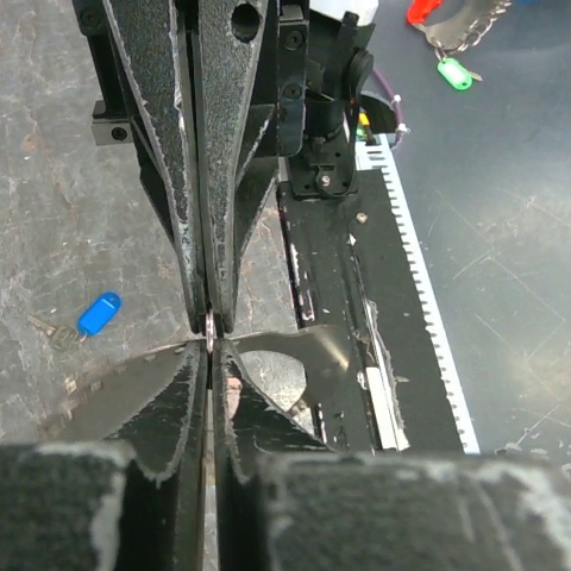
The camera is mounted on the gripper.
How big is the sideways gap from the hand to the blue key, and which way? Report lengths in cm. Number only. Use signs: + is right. -9.9
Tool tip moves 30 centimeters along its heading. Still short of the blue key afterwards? nope
